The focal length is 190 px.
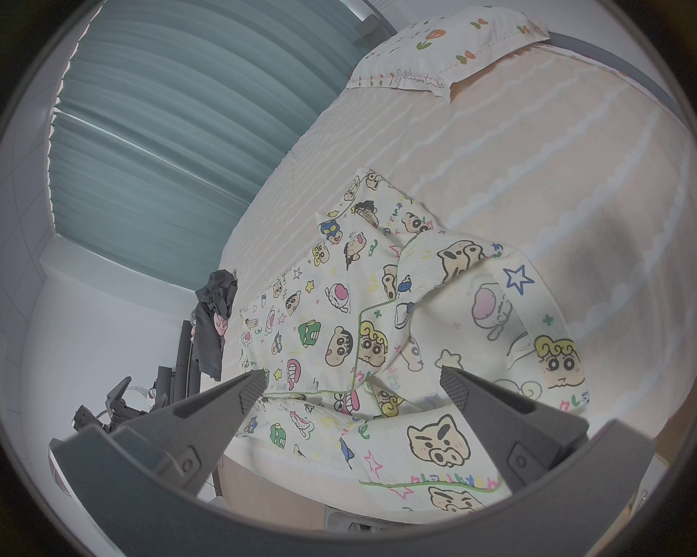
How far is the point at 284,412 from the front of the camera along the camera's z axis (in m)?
0.256

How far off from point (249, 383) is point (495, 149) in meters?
0.322

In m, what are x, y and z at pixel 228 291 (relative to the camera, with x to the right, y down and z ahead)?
(-0.503, 0.051, 0.709)

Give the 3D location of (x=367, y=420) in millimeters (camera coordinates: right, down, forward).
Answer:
(19, 140, 159)

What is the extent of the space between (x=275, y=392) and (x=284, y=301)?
178mm

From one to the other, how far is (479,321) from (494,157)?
19.6 cm

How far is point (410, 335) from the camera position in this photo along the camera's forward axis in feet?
0.602

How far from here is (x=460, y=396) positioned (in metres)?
0.068

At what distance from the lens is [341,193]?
0.365 meters

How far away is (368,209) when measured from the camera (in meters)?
0.281

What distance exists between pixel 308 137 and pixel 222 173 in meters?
0.947

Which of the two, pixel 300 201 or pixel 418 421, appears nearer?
pixel 418 421

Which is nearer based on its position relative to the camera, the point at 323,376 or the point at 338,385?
the point at 338,385

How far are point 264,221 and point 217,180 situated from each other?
1.089 meters

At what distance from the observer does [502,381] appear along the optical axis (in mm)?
111

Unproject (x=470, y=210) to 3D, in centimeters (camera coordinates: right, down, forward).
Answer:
(13.3, -7.4, 17.5)

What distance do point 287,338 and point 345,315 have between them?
5.61 inches

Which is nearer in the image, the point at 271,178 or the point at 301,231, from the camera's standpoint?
the point at 301,231

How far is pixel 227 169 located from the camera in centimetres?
122.3

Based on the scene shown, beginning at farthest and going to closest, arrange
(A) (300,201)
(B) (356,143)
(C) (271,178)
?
(C) (271,178) → (A) (300,201) → (B) (356,143)

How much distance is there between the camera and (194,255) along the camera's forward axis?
1.756m

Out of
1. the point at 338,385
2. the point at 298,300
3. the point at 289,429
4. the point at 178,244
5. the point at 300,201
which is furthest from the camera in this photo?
the point at 178,244

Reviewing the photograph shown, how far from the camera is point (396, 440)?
11.7 centimetres
